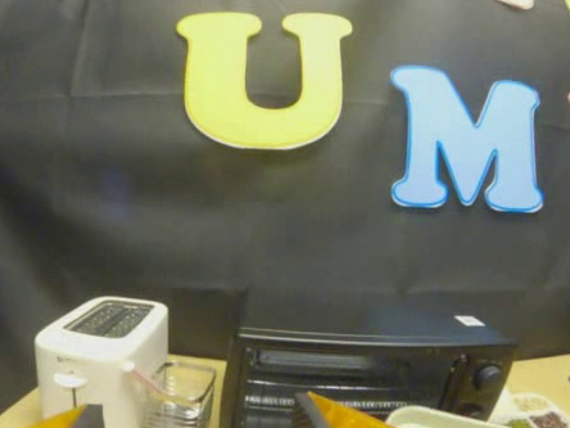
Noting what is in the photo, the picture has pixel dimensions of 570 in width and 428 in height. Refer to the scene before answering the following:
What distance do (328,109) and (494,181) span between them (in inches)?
15.50

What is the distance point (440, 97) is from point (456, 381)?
61.6 cm

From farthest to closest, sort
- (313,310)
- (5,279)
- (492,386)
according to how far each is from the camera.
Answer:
(5,279) → (313,310) → (492,386)

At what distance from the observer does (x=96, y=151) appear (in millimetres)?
738

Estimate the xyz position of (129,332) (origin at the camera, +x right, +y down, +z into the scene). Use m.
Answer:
(-0.195, 0.175, 0.481)

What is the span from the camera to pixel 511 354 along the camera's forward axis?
0.44 meters

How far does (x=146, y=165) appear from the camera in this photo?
29.48 inches

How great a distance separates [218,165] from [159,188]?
12.4 cm

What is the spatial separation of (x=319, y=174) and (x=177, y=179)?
268 millimetres

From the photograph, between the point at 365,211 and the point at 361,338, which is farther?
the point at 365,211

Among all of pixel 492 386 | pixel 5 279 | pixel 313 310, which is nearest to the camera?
pixel 492 386

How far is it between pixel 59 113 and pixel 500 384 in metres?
0.93

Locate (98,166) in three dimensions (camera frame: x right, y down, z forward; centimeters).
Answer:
(-36.2, -10.9, 73.9)

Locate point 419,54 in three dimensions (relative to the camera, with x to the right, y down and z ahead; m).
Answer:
(0.306, -0.378, 0.793)

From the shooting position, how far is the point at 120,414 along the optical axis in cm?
42.0

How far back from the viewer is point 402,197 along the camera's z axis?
2.570ft

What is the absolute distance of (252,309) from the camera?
53.9cm

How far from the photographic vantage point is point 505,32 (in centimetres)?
80.2

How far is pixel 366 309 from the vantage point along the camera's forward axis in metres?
0.58

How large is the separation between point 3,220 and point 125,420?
55.7cm

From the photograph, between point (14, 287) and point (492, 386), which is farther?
point (14, 287)

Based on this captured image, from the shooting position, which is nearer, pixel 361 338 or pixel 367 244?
pixel 361 338

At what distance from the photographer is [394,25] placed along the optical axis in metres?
0.79
